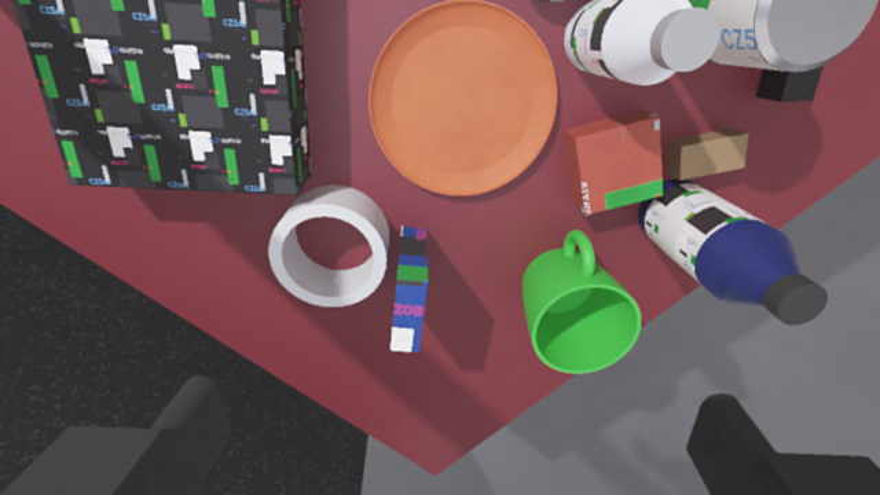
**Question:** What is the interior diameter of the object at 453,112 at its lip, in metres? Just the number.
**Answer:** 0.15

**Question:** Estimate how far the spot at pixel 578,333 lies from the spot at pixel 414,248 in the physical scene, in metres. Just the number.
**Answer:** 0.18

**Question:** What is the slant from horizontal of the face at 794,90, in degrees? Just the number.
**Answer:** 1

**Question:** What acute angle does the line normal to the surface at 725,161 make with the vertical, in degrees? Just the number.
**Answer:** 0

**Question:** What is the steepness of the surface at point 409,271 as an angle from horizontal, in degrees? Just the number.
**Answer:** 90

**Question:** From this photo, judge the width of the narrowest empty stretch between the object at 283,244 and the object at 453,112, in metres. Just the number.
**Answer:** 0.04

